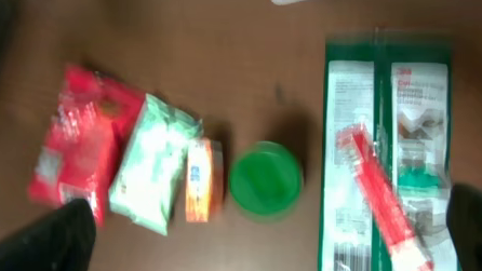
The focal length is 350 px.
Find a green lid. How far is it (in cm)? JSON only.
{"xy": [266, 180], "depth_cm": 32.0}
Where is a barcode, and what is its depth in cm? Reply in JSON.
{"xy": [352, 255], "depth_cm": 35.2}
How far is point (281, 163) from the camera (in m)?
0.32
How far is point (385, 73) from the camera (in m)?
0.39
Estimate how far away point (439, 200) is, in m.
0.35
